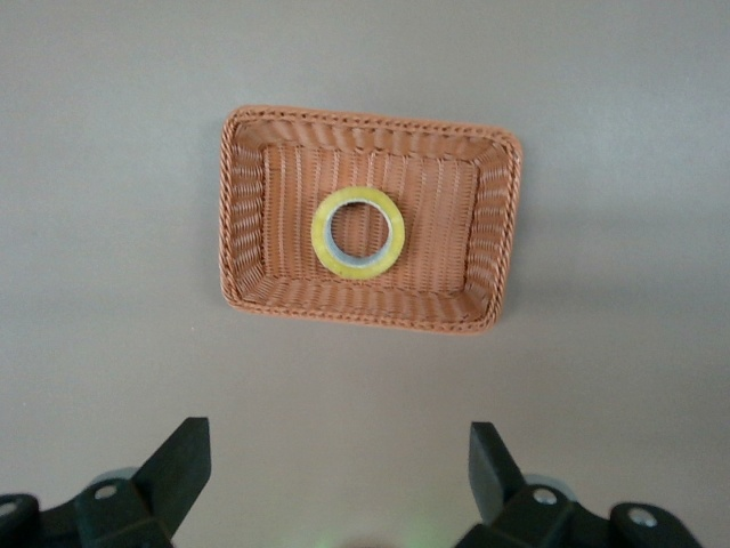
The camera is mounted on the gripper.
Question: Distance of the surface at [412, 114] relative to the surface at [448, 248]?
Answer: 0.175 meters

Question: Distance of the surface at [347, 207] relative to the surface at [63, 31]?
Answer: 0.410 meters

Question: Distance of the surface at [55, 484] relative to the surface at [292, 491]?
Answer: 0.369 meters

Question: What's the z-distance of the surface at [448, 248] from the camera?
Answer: 0.581 meters

